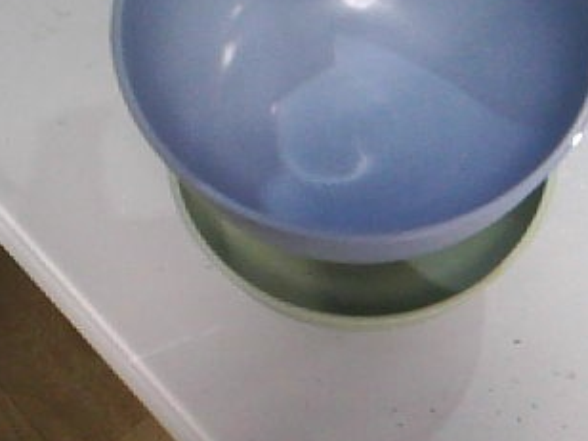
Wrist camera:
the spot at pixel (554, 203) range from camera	37.8cm.
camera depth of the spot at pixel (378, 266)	33.9cm.
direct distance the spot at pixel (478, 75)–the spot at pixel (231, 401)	14.8cm.
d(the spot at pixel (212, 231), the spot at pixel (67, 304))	8.1cm.
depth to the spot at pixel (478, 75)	31.7cm.
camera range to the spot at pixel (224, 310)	36.4cm.
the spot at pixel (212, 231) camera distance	32.2cm.
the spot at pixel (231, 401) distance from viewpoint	34.9cm.
